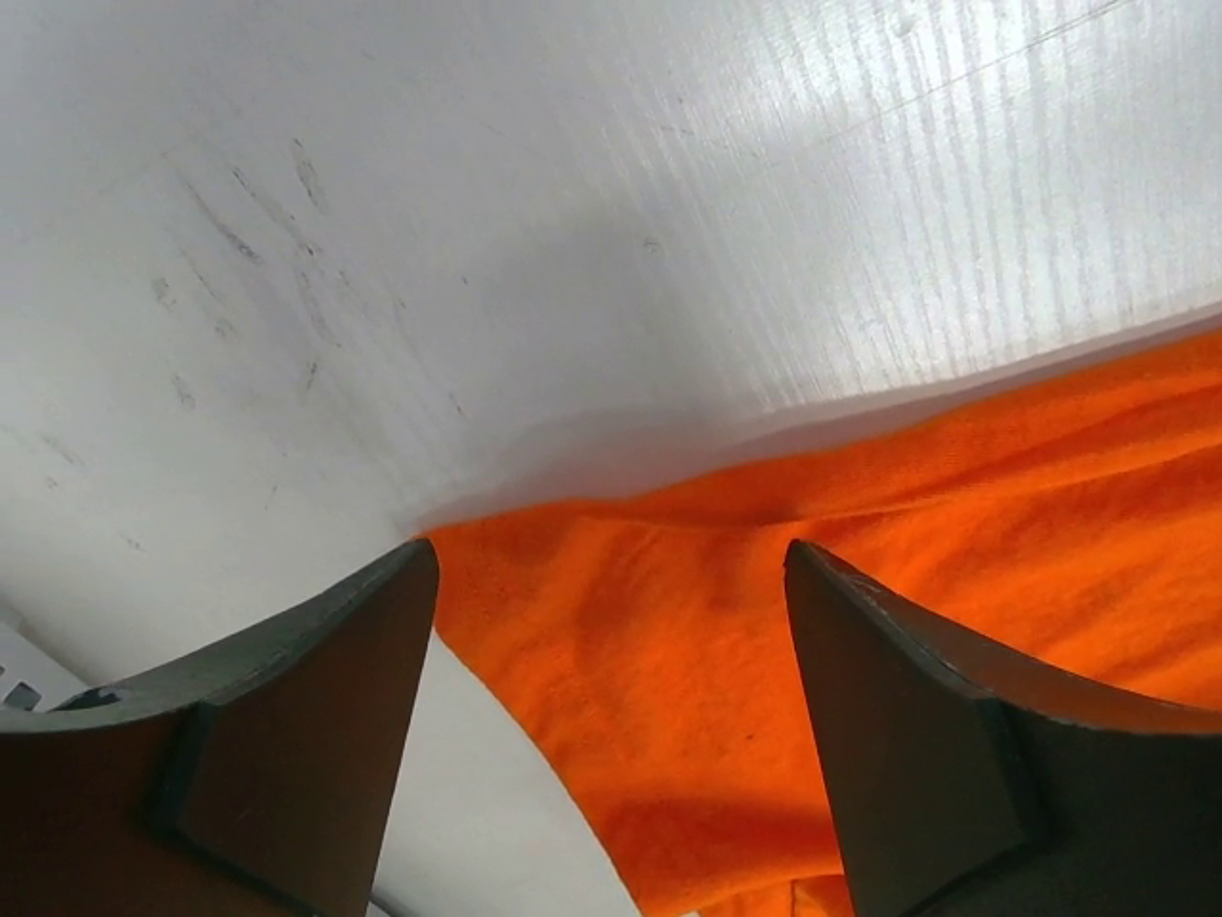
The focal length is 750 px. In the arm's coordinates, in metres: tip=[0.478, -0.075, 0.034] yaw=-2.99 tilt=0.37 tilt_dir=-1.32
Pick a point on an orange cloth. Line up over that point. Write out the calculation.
Orange cloth: pixel (1045, 514)
Spot straight below the gripper: (611, 508)
Offset right in the image ≈ 0.093 m
Offset up in the image ≈ 0.001 m
Image right, in the arm's axes = (cos(yaw), sin(yaw)) = (cos(-2.99), sin(-2.99)) = (-0.989, -0.151)
Image up, in the arm's axes = (-sin(yaw), cos(yaw)) = (0.151, -0.989)
Move = offset right · image right + offset up · image up = 0.093 · (-0.989, -0.151) + 0.001 · (0.151, -0.989) = (-0.092, -0.015) m
Goal = tip + move = (0.478, -0.075) + (-0.092, -0.015) = (0.386, -0.090) m
Distance to move = √((-0.092)² + (-0.015)²) = 0.093 m
Lined up before moving (within 0.02 m)? 0.093 ≥ 0.02, so no
